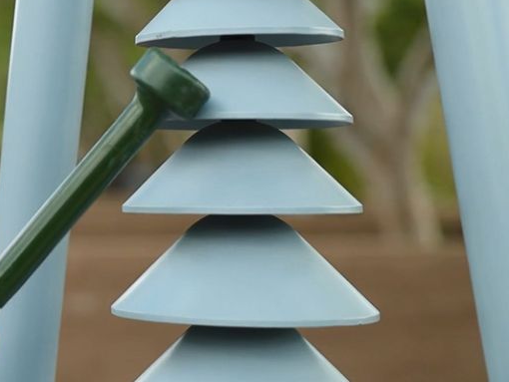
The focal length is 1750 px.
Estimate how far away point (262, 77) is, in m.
1.15
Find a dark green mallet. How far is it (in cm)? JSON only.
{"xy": [90, 178], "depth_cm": 108.8}
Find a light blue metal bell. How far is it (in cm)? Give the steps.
Location: (244, 279)
Edges: (140, 277), (377, 311)
Size in the image = sqrt((377 - 140)^2 + (311 - 277)^2) = 239 px
Physical size ≈ 15.5 cm
Distance from the camera = focal length * physical size / size in the image = 1750 * 15.5 / 239 = 113.5 cm
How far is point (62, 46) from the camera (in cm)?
131.4
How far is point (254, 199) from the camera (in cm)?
111.3
